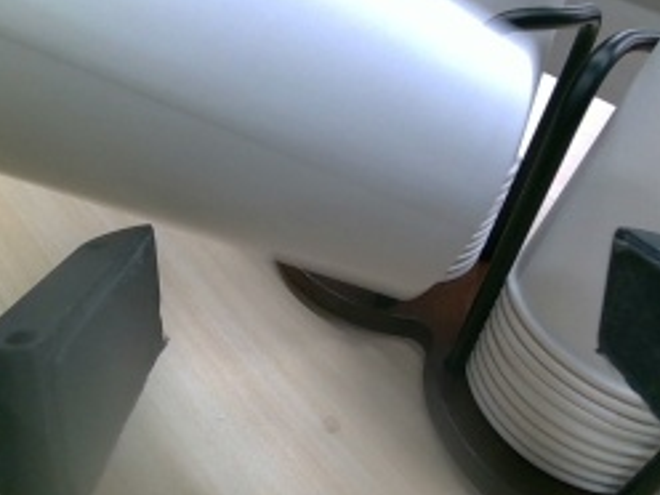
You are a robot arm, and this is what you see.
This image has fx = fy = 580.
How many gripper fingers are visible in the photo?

Two gripper fingers are visible.

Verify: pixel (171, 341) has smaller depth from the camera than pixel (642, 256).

No.

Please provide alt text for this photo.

Close view from a robotic gripper of stacked white cups in a dark holder on a light wood-grained surface.

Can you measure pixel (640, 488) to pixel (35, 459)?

About 159 millimetres.

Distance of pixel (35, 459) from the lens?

Close to 68 millimetres.

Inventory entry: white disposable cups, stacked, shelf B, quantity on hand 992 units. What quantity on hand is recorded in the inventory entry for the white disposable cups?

992 units

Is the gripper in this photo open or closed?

The gripper is open.

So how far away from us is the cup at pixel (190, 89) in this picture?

About 87 millimetres.

